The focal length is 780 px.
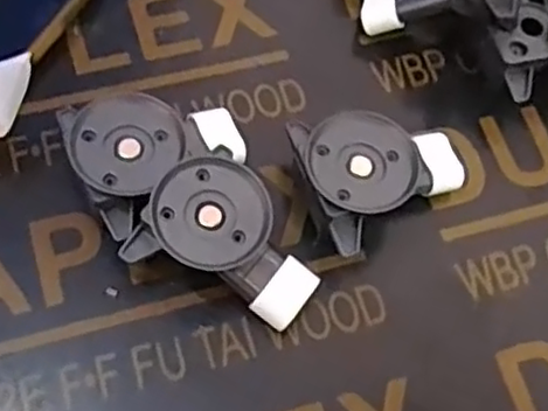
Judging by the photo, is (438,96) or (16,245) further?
(438,96)

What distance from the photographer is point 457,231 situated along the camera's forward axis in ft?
1.04

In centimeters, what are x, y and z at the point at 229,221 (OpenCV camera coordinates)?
(-1.6, 0.6, 27.8)

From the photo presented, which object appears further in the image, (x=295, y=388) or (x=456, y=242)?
(x=456, y=242)

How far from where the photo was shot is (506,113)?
13.55 inches

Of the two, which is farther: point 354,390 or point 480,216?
point 480,216

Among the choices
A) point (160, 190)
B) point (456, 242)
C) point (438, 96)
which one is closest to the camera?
point (160, 190)

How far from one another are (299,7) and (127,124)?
11.4cm

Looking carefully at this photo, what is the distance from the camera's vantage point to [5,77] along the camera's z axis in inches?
11.00

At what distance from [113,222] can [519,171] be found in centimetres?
17.0

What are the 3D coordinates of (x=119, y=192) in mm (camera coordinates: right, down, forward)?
(-56, -4, 281)

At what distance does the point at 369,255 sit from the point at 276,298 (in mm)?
49

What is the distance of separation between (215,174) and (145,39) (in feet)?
0.30

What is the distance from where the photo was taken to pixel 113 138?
28.9 cm

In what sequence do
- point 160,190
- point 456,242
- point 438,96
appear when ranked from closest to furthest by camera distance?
point 160,190 < point 456,242 < point 438,96

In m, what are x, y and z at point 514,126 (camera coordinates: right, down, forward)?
(0.103, -0.033, 0.342)

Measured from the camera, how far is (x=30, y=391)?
0.27 m

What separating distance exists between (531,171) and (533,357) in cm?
8.2

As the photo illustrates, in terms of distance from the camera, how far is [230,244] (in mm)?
276

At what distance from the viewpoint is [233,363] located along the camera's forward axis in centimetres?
28.2

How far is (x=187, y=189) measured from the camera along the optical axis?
0.28 m

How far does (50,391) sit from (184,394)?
4.7cm

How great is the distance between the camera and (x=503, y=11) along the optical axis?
314 mm
